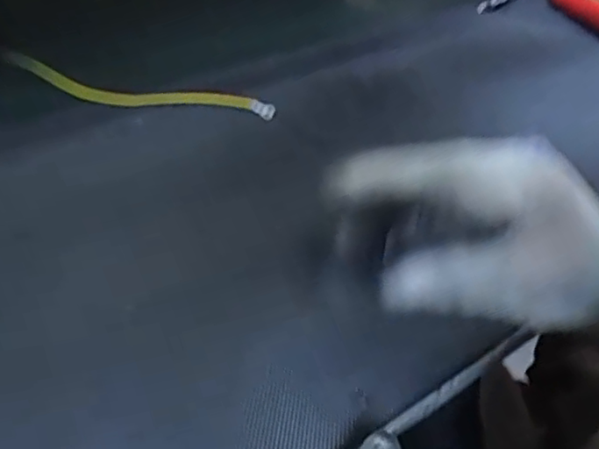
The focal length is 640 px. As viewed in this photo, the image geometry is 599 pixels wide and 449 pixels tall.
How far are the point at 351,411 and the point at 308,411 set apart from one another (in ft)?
0.068

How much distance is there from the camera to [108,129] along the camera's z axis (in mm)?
486

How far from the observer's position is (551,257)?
26.4 cm

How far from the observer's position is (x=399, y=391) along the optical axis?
319 millimetres

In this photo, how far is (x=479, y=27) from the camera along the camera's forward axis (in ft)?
2.249

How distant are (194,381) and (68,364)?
0.065 meters

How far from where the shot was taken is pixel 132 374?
325 millimetres

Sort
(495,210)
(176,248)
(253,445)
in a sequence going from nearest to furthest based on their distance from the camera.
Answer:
(495,210) < (253,445) < (176,248)

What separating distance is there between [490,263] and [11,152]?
13.72 inches

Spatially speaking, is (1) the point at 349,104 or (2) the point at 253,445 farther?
(1) the point at 349,104

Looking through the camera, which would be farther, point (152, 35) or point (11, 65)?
point (152, 35)

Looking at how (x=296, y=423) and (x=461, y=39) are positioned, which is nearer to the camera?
(x=296, y=423)

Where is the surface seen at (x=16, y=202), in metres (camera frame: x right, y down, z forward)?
(-0.185, -0.015, 0.415)

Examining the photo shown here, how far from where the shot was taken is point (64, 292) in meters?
0.364

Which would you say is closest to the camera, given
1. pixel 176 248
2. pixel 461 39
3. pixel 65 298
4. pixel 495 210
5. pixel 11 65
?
pixel 495 210

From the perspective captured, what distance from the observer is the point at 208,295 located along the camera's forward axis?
1.221 feet

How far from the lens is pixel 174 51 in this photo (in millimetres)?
709

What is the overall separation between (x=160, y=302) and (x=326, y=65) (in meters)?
0.320

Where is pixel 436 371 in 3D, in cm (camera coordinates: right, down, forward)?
(7.0, 7.6, 33.1)

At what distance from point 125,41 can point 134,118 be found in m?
0.231

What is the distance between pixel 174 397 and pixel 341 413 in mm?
83

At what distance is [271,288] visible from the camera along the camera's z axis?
37.7 centimetres

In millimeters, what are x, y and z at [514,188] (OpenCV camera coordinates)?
(86, -14, 259)
